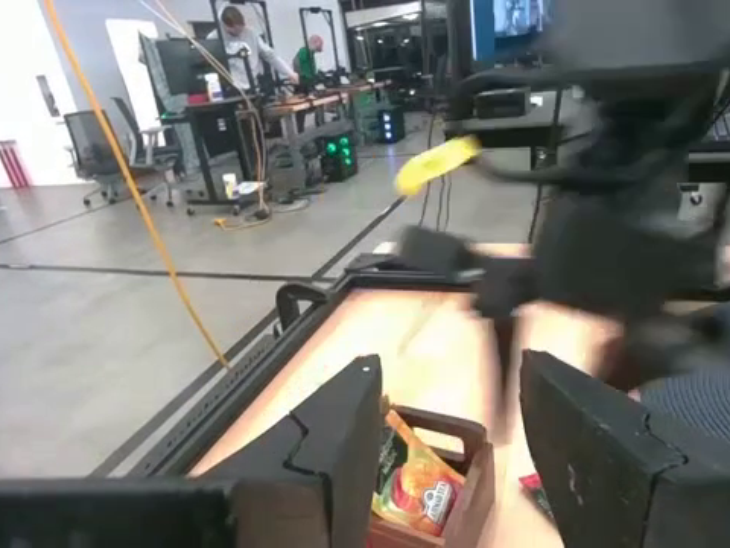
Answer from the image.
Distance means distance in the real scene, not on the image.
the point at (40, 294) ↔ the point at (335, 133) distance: 2.9 metres.
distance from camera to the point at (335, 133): 4.9 metres.
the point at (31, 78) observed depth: 5.6 metres.
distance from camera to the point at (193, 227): 4.2 metres.
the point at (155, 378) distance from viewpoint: 2.1 metres.
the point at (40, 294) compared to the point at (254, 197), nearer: The point at (40, 294).
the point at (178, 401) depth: 2.0 metres.
